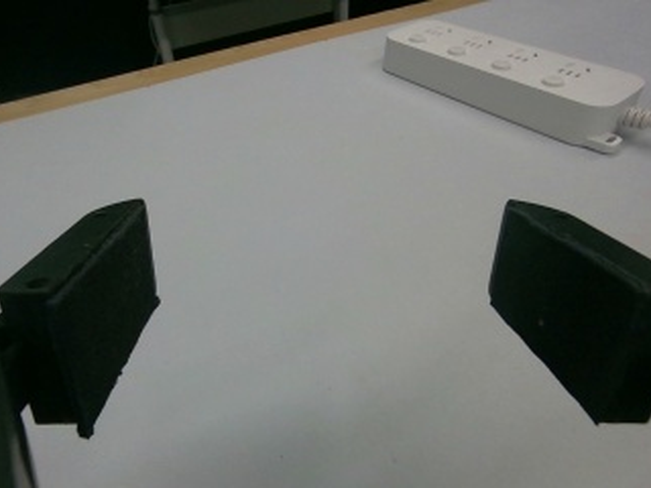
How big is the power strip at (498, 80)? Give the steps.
Physical span ≈ 20.1 cm
Edge pixels: (384, 49), (622, 114)
Apparent span = √((622 − 384)² + (114 − 49)²) = 247 px
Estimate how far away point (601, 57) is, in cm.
42.4
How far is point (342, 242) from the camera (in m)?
0.26
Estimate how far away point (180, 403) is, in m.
0.20
